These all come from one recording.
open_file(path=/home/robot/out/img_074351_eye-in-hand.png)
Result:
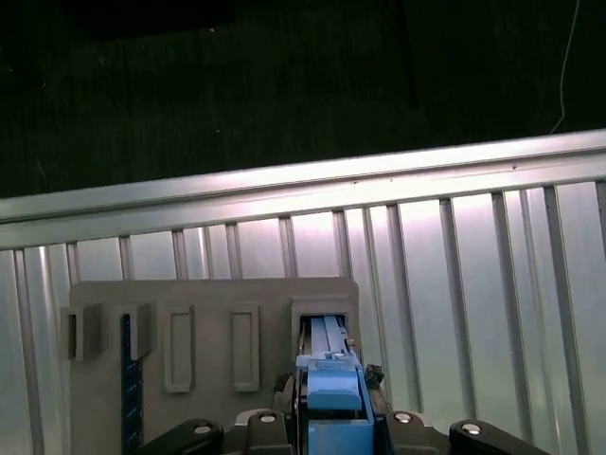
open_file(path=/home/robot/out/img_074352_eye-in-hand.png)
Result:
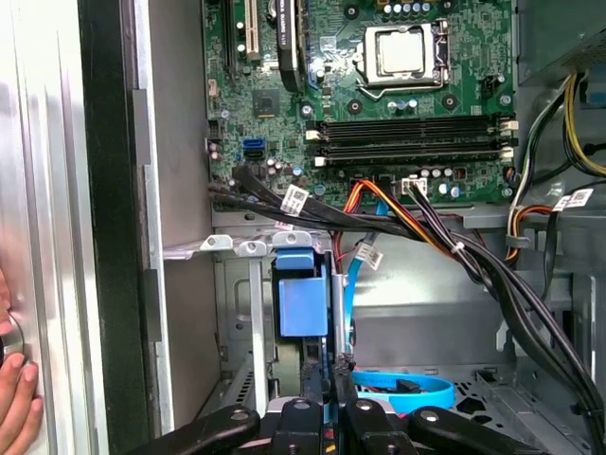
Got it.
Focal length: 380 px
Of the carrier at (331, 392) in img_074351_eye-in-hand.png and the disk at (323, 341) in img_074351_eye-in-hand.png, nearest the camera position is the carrier.
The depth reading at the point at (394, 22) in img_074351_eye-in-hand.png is 109.6 centimeters.
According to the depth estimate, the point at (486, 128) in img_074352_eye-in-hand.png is 28.8 centimeters from the camera.
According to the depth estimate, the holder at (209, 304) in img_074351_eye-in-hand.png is 26.6 centimeters from the camera.
